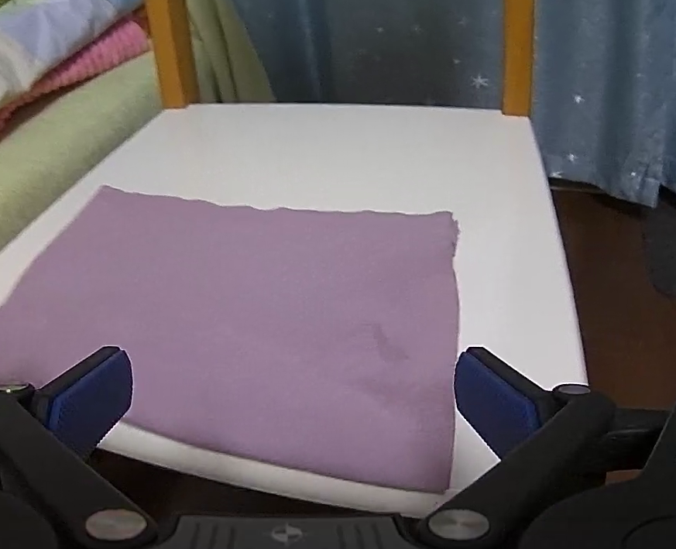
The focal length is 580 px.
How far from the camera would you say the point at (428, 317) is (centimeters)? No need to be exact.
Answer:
About 28 centimeters.
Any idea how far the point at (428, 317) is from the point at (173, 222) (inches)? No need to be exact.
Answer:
About 7 inches.
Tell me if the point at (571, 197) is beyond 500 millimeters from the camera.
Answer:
Yep.
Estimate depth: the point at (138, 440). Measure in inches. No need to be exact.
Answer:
About 10 inches.
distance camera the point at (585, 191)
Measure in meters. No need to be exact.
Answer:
About 1.08 meters.
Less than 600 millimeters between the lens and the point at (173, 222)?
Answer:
Yep.
